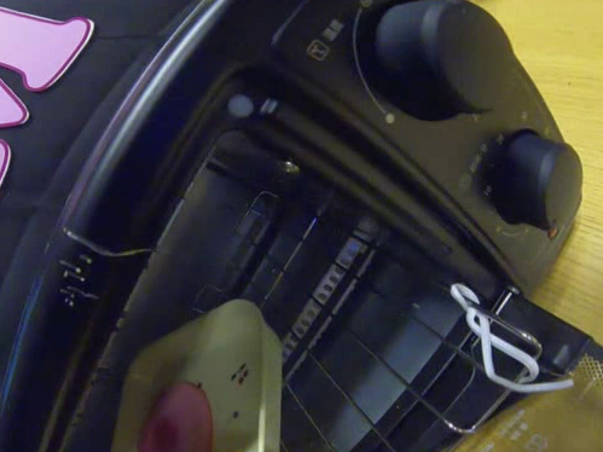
Okay, the surface at (x=160, y=70) versus the surface at (x=372, y=409): which one's closer to the camera? Reply in plain English.
The surface at (x=160, y=70).
Determine whether the surface at (x=313, y=295) or the surface at (x=346, y=25) is closer to the camera. Reply in plain English.
It looks like the surface at (x=346, y=25) is nearer.
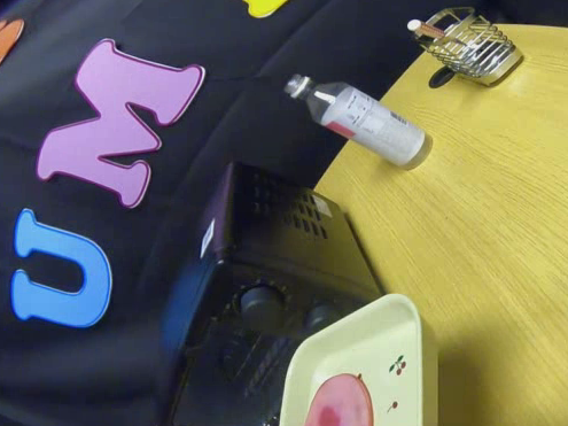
Okay, the surface at (x=140, y=401) versus the toaster oven at (x=259, y=330): which one's closer to the camera? Reply in plain English.
The toaster oven at (x=259, y=330).
Determine whether the surface at (x=499, y=304) or the surface at (x=381, y=203) is closer to the camera. Reply in plain English.
It looks like the surface at (x=499, y=304) is nearer.
